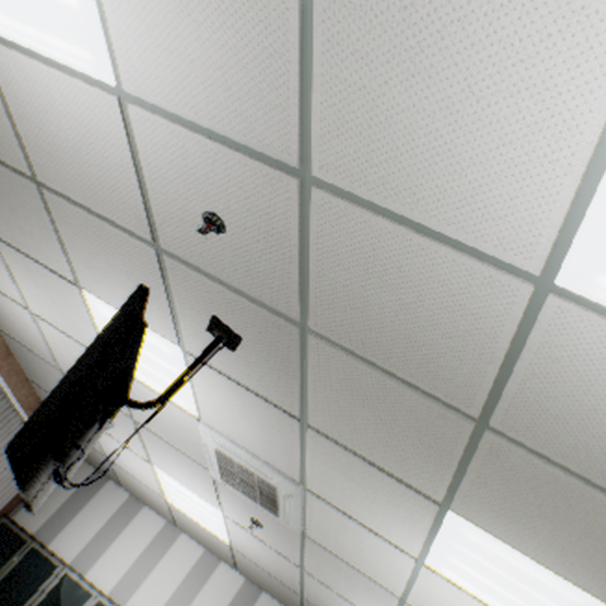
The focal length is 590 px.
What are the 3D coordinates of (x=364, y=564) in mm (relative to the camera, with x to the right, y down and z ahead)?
(534, 2105, 5066)

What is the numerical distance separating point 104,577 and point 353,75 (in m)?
8.00

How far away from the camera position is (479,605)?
13.9 ft

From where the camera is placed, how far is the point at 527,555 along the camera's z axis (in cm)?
338

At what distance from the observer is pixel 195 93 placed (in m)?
2.39

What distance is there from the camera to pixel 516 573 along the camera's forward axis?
3.58 metres

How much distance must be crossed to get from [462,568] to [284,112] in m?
3.23

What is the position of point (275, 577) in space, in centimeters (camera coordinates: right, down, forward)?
(-26, 308, 719)

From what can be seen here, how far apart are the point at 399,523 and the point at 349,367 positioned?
155 centimetres

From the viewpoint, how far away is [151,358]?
15.6 ft

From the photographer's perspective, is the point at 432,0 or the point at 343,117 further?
the point at 343,117

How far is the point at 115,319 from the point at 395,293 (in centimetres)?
126

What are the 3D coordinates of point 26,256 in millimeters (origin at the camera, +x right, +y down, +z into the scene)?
(-2104, -392, 4844)

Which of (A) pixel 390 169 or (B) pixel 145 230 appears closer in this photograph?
(A) pixel 390 169

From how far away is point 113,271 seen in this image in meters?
4.06

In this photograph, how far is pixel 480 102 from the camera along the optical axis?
166 centimetres

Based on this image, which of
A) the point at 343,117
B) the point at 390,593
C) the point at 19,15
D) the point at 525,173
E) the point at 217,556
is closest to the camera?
the point at 525,173

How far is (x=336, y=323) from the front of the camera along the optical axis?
2.91 m

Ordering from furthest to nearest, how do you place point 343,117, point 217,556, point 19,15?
point 217,556 → point 19,15 → point 343,117

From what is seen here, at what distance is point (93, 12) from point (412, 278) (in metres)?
1.70

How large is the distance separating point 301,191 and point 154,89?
773 mm

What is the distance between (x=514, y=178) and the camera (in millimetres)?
1765

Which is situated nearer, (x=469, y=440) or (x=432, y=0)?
(x=432, y=0)
